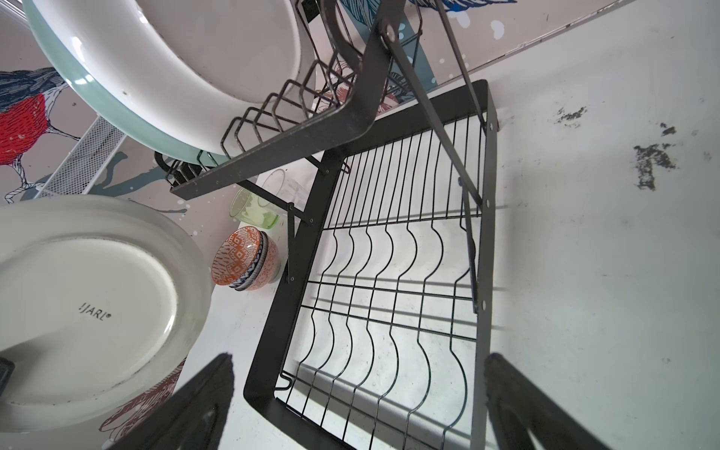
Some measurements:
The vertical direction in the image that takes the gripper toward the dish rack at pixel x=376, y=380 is down.
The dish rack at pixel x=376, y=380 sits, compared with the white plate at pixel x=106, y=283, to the right in the photo.
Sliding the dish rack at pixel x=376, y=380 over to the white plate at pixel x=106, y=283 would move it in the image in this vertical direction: up.
